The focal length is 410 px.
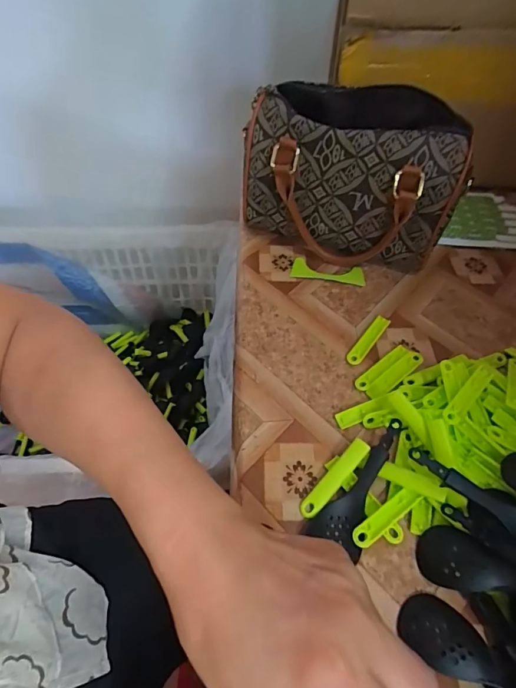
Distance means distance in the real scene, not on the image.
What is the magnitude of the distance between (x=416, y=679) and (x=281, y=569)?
0.220 feet

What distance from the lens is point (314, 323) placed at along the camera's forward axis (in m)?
0.449

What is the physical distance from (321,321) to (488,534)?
0.244 m

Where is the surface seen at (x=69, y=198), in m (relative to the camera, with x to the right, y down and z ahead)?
(-0.579, -0.449, 1.275)

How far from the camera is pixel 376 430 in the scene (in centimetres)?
37.2

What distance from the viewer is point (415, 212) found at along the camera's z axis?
43.4 cm

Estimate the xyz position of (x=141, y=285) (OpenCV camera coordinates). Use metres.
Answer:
(-0.332, -0.166, 1.183)

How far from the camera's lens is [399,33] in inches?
18.76

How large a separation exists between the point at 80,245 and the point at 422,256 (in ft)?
2.902

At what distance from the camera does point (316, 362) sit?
0.415 m

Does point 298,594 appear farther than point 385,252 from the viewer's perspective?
No

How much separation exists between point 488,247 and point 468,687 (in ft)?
1.547

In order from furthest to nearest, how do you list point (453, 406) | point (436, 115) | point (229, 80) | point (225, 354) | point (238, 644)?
1. point (229, 80)
2. point (225, 354)
3. point (436, 115)
4. point (453, 406)
5. point (238, 644)

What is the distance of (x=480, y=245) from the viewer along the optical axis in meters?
0.540

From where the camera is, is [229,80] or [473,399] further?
[229,80]

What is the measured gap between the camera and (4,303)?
10.45 inches

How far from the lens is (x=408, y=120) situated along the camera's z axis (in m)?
0.446

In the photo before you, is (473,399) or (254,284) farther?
(254,284)

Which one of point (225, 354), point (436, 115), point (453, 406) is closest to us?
point (453, 406)

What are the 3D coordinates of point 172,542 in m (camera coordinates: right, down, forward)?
(-0.039, 0.091, 0.190)

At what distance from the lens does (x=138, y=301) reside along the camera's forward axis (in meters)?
1.173

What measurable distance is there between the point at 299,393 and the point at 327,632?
242mm

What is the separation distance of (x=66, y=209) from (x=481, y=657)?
1.418 m
